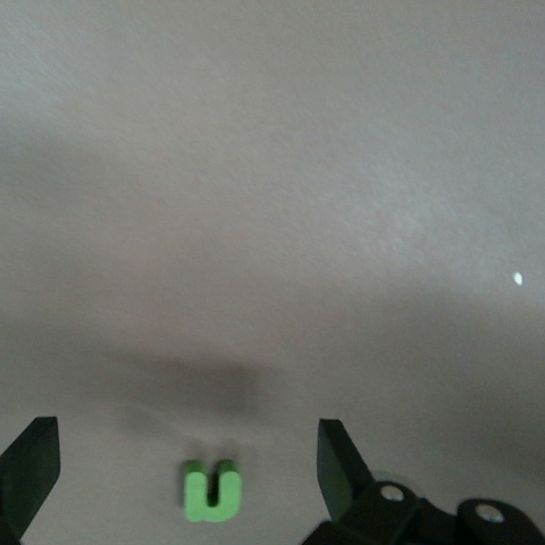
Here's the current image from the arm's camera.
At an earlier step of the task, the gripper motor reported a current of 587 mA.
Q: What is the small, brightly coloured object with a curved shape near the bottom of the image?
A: A green letter U
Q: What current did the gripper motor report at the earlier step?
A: The gripper motor reported a current of 587 mA.
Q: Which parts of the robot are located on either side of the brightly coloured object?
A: The black gripper fingers
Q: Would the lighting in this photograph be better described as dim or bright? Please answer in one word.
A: Dim
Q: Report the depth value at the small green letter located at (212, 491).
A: 188 mm.
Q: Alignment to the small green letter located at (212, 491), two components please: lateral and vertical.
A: Right by 9 mm; down by 31 mm.
